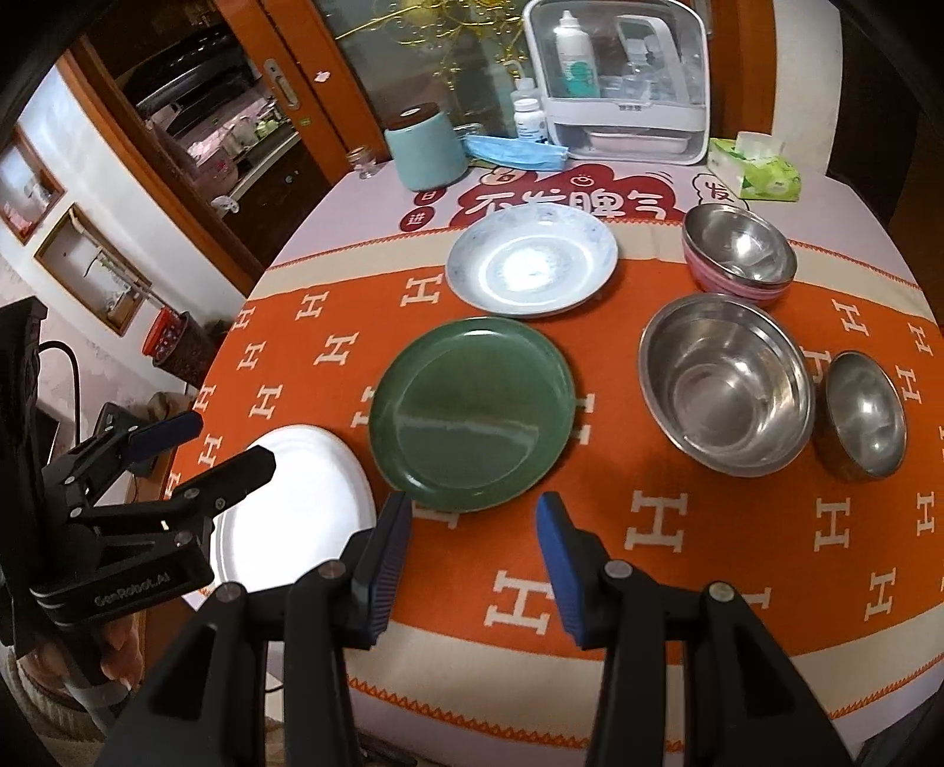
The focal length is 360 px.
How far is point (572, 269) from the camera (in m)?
0.344
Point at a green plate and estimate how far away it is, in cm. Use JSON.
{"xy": [473, 414], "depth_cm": 30.6}
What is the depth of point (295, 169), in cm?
126.5
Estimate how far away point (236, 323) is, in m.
0.509
